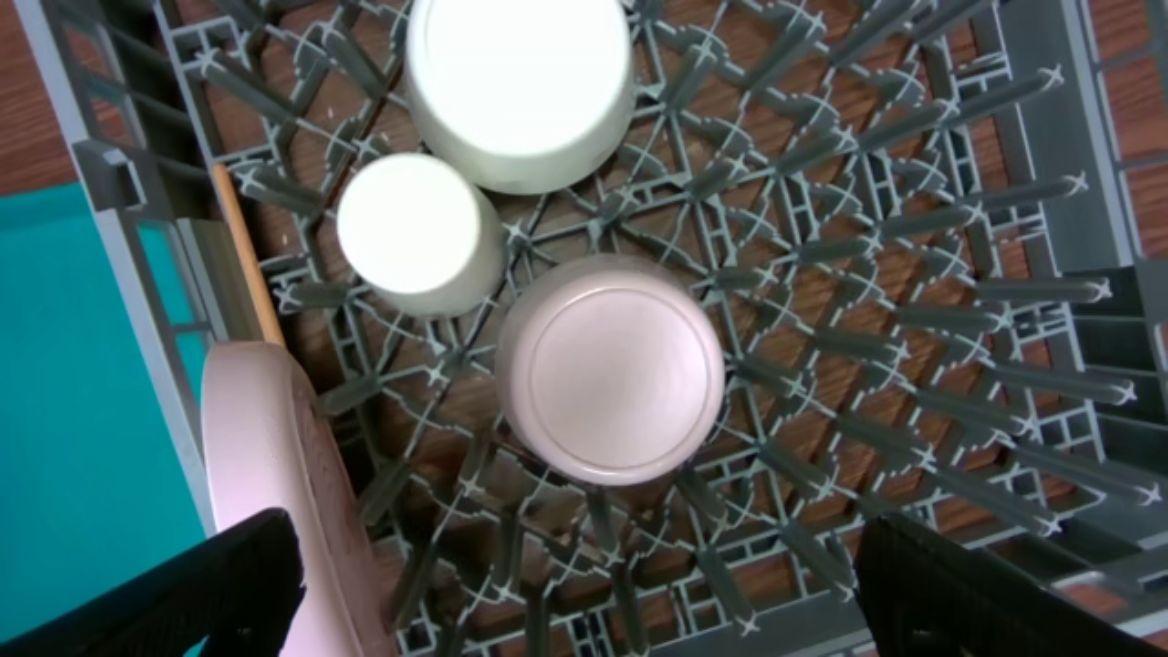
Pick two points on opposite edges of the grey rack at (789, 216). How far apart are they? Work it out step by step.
Real span ≈ 49.9 cm
Edges: (135, 327), (1156, 327)
Span in pixels = 1156 − 135 = 1021 px
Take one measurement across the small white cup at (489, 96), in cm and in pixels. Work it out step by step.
Real span ≈ 10.0 cm
Edges: (411, 96), (634, 96)
Span in pixels = 634 − 411 = 223 px
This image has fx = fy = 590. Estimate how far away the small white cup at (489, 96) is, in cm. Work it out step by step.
Distance from the camera = focal length × real span ÷ span in pixels = 590 × 10.0 ÷ 223 = 26.5 cm
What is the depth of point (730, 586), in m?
0.306
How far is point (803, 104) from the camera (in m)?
0.334
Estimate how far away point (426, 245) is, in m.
0.238
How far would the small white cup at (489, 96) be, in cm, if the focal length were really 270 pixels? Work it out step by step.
Distance from the camera = focal length × real span ÷ span in pixels = 270 × 10.0 ÷ 223 = 12.1 cm
